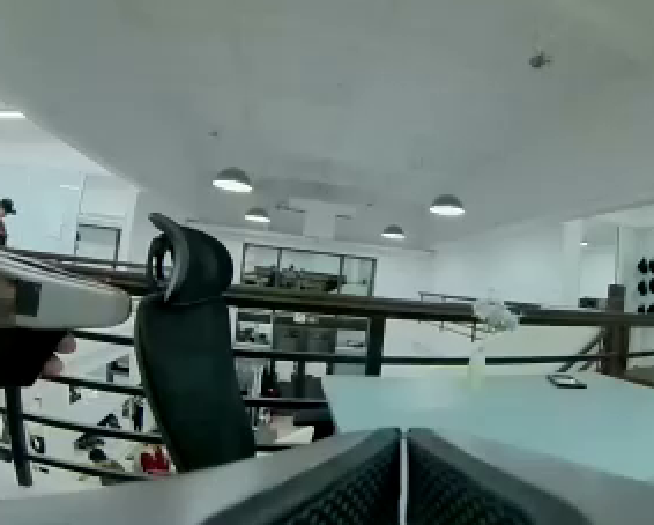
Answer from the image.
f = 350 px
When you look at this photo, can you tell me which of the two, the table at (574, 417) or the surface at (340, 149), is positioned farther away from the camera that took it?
surface at (340, 149)

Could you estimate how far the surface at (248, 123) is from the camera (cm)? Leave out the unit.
488.8

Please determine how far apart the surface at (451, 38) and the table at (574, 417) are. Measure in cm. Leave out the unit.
339.5

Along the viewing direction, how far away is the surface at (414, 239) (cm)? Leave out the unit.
747.0

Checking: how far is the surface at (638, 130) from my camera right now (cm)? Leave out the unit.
248.7

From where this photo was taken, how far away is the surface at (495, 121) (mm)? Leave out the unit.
4004

